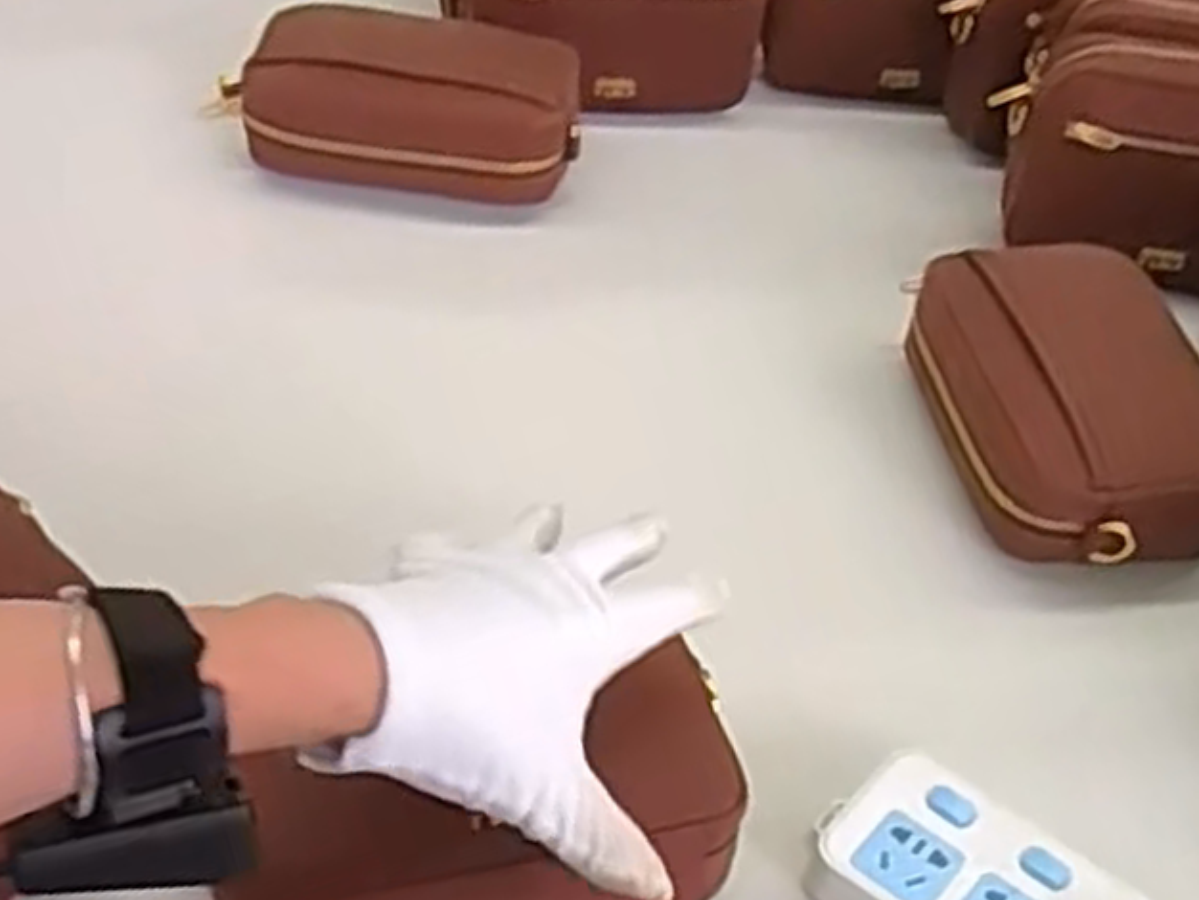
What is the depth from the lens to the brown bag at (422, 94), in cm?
86.7
